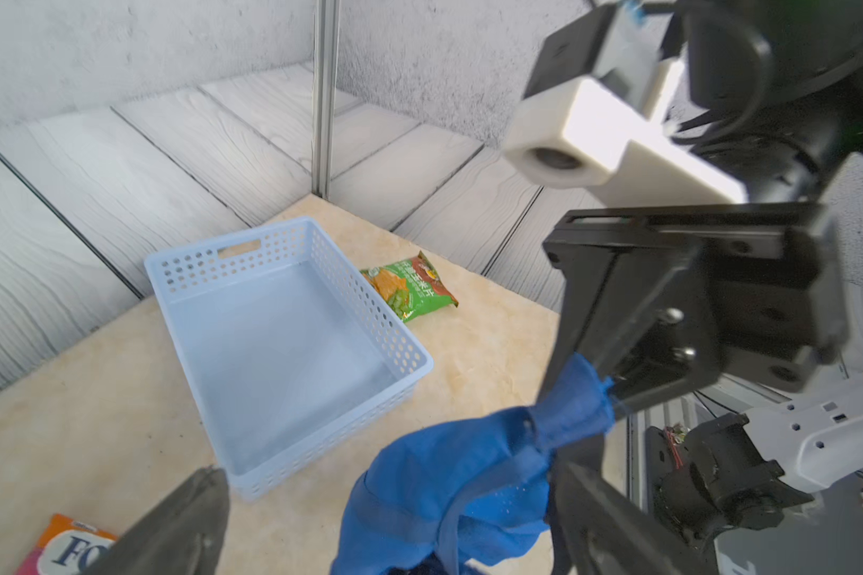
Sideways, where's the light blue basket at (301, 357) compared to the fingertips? left 111 millimetres
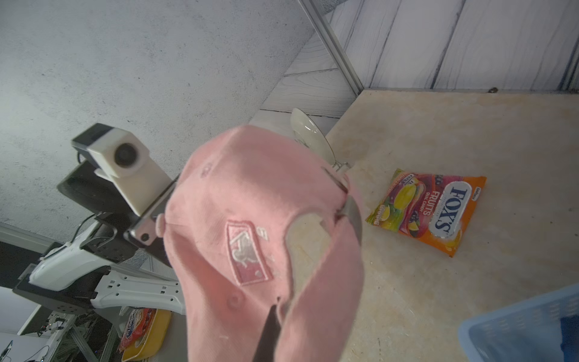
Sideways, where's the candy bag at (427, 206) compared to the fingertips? right 243 millimetres
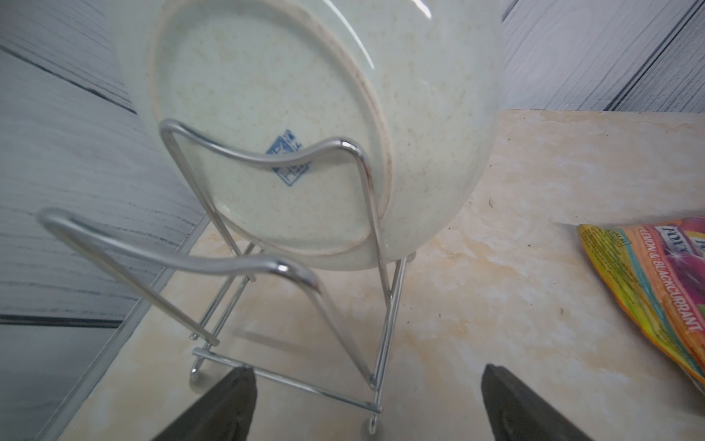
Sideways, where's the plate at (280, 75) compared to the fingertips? left 26 millimetres
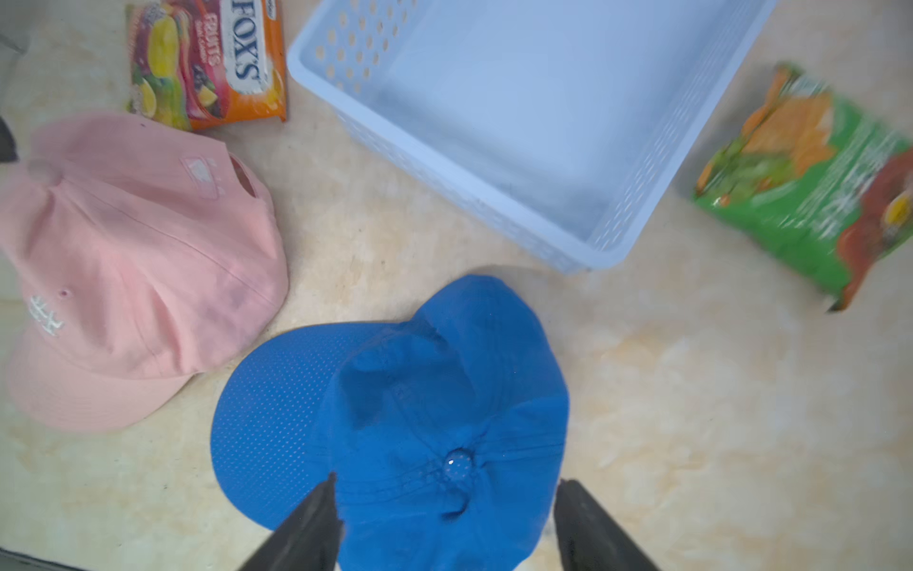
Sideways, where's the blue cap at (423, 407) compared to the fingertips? left 15 millimetres
